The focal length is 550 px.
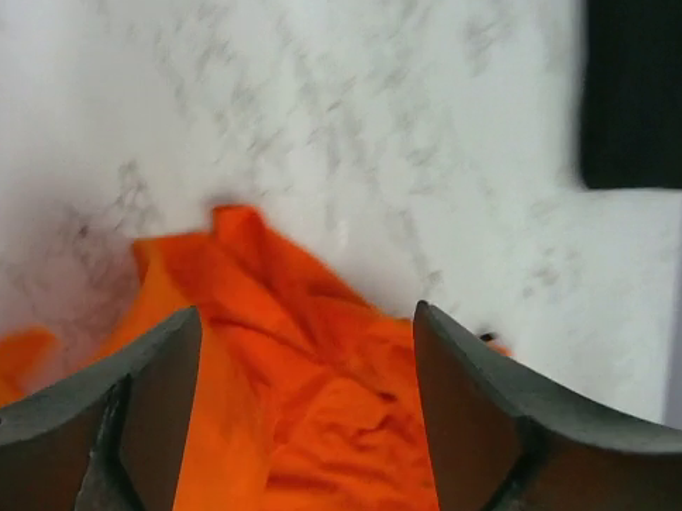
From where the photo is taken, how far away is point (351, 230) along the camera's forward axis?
0.442 metres

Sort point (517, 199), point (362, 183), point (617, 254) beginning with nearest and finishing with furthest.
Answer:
1. point (362, 183)
2. point (517, 199)
3. point (617, 254)

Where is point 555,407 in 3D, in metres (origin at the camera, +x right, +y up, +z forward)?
(0.031, -0.022, 0.080)

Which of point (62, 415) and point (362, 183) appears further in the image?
point (362, 183)

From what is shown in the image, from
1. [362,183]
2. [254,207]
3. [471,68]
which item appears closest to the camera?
[254,207]

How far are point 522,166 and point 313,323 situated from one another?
0.866ft

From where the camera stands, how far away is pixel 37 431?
6.4 centimetres

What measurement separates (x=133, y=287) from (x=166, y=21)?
174 millimetres

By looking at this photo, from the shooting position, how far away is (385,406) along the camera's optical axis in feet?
1.563

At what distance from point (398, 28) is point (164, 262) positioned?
25.6 cm

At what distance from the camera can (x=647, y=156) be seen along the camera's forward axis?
1.979 ft

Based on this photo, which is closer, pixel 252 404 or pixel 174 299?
pixel 174 299

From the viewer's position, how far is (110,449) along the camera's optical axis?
0.263 ft

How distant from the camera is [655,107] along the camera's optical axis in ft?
1.937

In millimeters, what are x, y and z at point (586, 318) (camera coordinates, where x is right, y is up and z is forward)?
(271, -70, 624)

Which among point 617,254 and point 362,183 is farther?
point 617,254

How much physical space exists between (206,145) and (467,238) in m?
0.256

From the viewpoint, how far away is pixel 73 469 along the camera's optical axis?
2.65 inches

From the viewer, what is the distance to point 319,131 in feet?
1.351

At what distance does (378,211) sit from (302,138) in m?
0.091

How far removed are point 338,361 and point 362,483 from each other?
0.132 metres

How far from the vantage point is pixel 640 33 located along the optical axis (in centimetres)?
55.3

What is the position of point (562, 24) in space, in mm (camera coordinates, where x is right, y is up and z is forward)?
(210, 220, 529)
